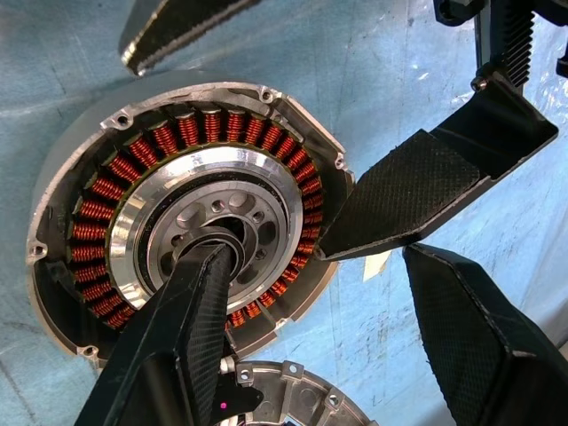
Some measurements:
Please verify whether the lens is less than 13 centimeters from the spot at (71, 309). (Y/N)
Y
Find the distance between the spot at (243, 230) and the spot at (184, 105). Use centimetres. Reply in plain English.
The vector from the spot at (243, 230) to the spot at (184, 105) has a length of 3.9 centimeters.
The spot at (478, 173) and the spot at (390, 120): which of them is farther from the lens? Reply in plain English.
In this photo, of the spot at (478, 173) and the spot at (390, 120), the more distant one is the spot at (390, 120).
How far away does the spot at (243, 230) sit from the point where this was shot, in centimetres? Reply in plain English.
The estimated depth of the spot at (243, 230) from the camera is 10.6 centimeters.
